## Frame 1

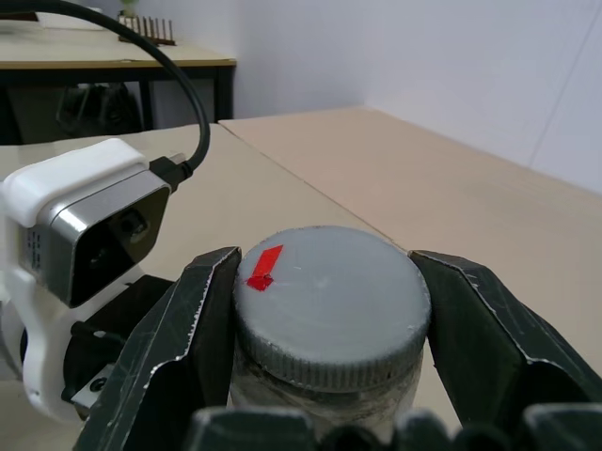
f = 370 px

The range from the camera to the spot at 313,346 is 7 cm.
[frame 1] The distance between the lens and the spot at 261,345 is 7 cm.
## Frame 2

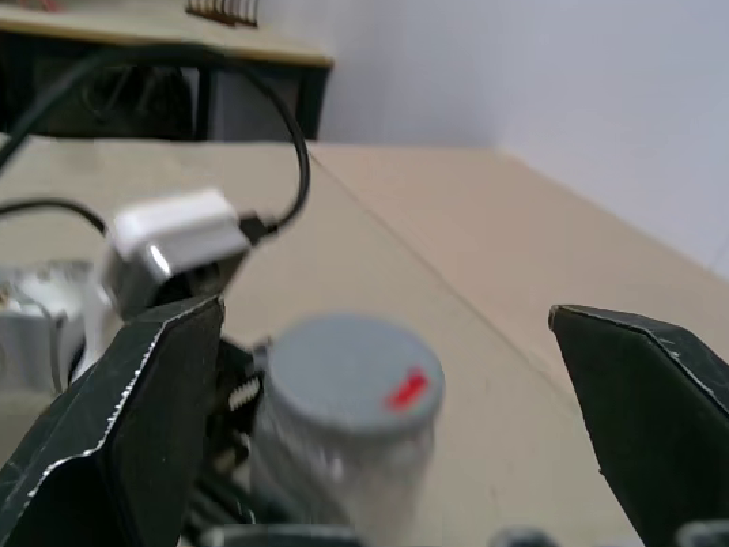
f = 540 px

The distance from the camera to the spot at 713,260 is 67 cm.
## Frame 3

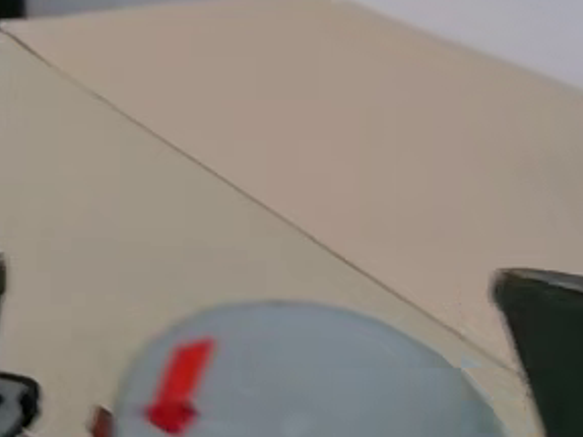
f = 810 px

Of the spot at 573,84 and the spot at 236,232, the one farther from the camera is the spot at 573,84.
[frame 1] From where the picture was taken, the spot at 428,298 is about 9 cm away.
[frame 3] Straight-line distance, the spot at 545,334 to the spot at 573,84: 68 cm.
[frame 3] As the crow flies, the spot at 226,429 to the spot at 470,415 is 3 cm.
